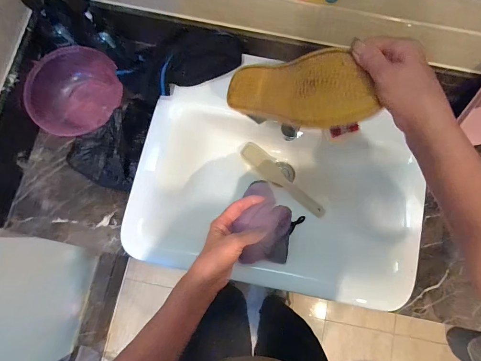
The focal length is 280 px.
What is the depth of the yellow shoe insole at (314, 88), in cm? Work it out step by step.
Endpoints: (231, 108), (370, 77)
Physical size ≈ 17.9 cm
Size in the image = √((370 - 231)² + (108 - 77)²) = 142 px
Distance = focal length · physical size / size in the image = 280 · 17.9 / 142 = 35.3 cm
